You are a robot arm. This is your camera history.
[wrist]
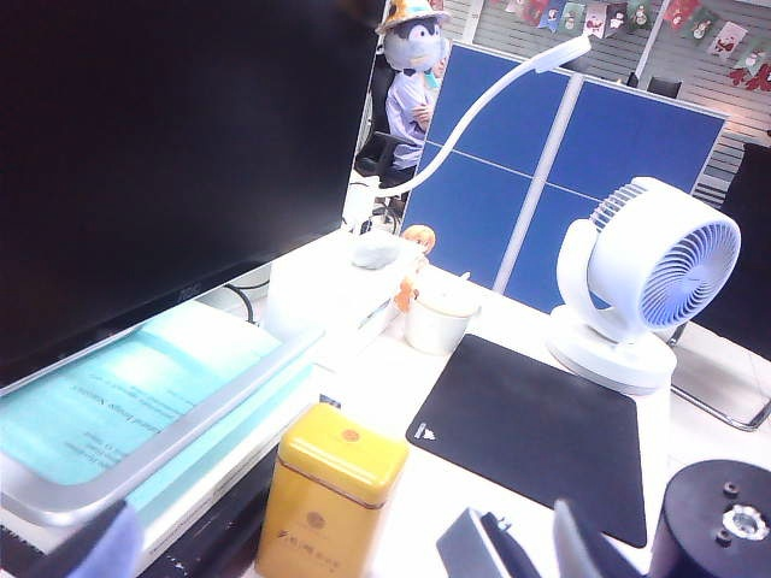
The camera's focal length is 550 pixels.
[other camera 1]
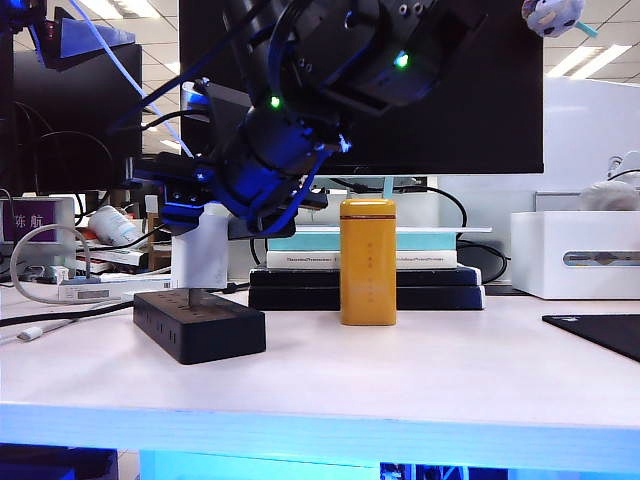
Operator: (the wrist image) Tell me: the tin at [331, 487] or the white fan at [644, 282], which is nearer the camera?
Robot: tin
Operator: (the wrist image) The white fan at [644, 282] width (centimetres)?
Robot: 22.1
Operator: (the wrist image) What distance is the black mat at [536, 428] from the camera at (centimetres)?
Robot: 69.6
